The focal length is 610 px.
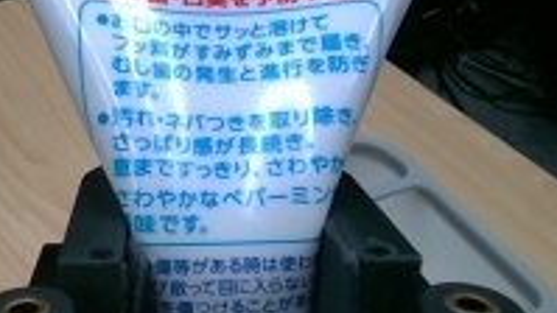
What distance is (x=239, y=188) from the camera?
0.263 feet

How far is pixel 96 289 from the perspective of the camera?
0.07 meters

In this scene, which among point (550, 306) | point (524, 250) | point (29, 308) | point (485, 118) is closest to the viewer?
point (29, 308)

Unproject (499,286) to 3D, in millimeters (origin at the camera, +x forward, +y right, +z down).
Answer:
(282, 93, 56)

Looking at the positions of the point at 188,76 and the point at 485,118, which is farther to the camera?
the point at 485,118

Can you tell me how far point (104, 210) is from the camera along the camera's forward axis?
3.20 inches

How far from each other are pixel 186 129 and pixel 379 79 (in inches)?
20.37

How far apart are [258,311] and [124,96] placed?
3.4cm

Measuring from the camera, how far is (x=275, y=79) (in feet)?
0.26

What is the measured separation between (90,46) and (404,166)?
248mm

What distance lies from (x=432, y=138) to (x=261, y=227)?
1.537ft

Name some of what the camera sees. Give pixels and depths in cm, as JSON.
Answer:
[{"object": "tube", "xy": [230, 110], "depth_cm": 7.9}]

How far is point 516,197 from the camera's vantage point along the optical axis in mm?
499

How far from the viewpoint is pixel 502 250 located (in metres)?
0.28

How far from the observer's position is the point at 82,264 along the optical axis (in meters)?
0.07

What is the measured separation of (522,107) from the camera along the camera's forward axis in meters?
2.02

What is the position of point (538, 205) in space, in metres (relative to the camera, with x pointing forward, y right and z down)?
(0.498, 0.190, 0.037)

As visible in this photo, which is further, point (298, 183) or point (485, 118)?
point (485, 118)
